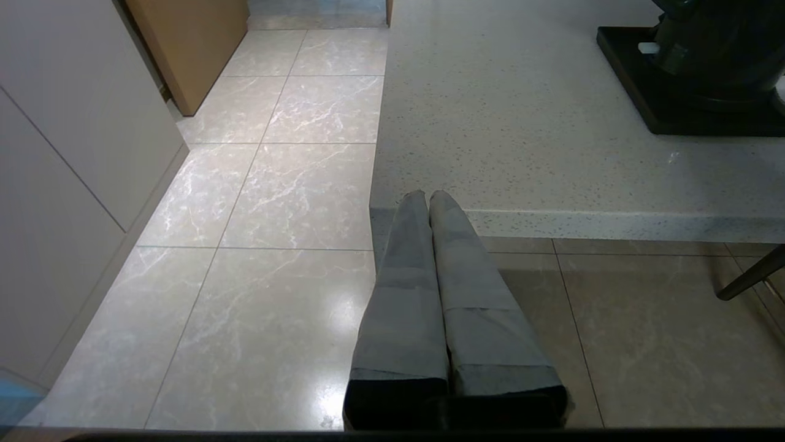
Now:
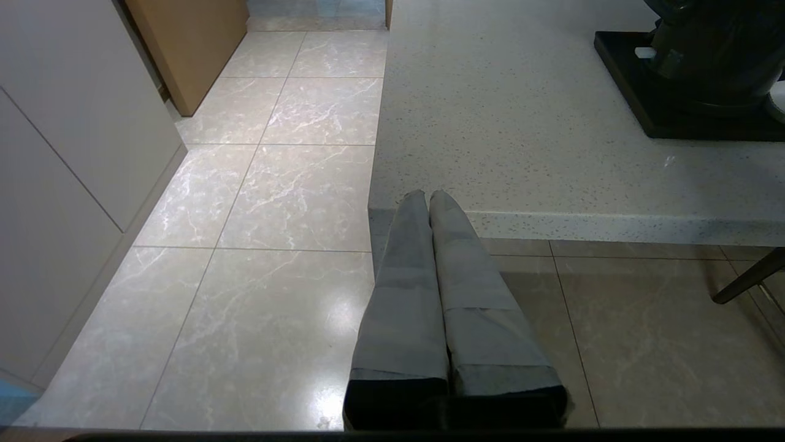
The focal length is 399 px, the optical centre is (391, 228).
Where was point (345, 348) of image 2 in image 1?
[347, 348]
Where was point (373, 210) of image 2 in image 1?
[374, 209]
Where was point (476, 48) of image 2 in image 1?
[477, 45]
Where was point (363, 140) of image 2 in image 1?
[364, 138]
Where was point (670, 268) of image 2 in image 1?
[674, 265]
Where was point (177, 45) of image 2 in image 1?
[178, 44]
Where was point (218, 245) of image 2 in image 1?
[221, 245]
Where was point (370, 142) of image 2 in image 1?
[372, 140]
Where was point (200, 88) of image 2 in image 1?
[201, 87]
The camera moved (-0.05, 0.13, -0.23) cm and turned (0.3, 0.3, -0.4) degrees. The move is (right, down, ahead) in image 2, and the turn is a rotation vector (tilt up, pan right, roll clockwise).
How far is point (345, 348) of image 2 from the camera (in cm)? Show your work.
Match in image 1: (347, 348)
Lens distortion: small
Without the rotation = (347, 348) rotated by (-0.3, -0.3, 0.4) degrees = (344, 350)
Disparity in y = 350 − 348 = 2 px, too small to triangulate
Depth by eye ≈ 115.8 cm
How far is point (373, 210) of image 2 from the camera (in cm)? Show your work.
Match in image 1: (374, 209)
Lens distortion: small
Without the rotation = (374, 209) rotated by (-0.3, -0.3, 0.4) degrees = (372, 211)
Disparity in x = 372 − 373 = -1 px, too small to triangulate
Depth by eye ≈ 37.4 cm
